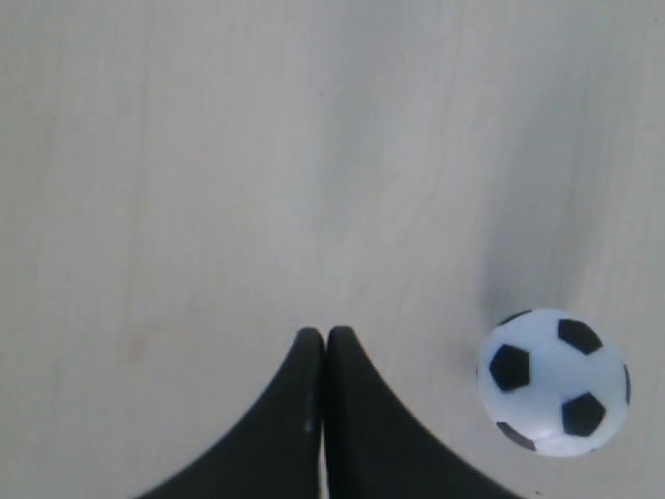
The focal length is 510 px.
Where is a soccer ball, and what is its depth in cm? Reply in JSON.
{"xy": [553, 382], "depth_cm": 10.9}
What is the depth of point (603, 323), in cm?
15.0
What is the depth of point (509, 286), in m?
0.145
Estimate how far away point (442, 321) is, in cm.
14.2
